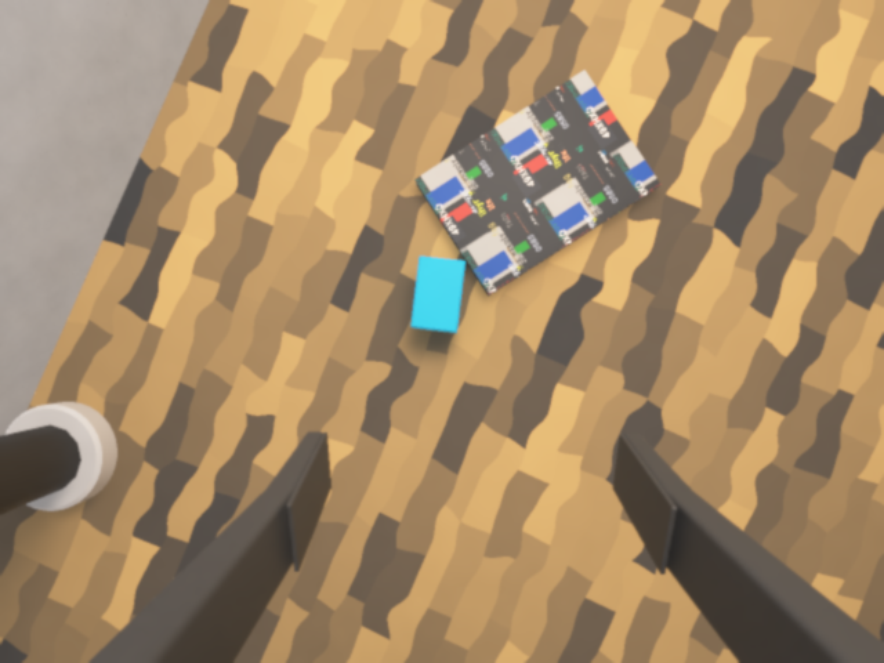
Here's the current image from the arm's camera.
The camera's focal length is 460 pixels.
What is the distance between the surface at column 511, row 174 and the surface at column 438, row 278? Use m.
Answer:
Approx. 0.115 metres
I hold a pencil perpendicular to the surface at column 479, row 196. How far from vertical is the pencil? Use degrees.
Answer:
Approx. 0 deg
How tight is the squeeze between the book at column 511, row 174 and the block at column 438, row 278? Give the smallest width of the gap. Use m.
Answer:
Approx. 0.004 metres
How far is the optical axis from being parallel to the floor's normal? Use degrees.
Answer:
Approx. 2 deg
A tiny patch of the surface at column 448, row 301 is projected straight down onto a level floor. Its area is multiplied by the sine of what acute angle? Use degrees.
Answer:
Approx. 90 deg
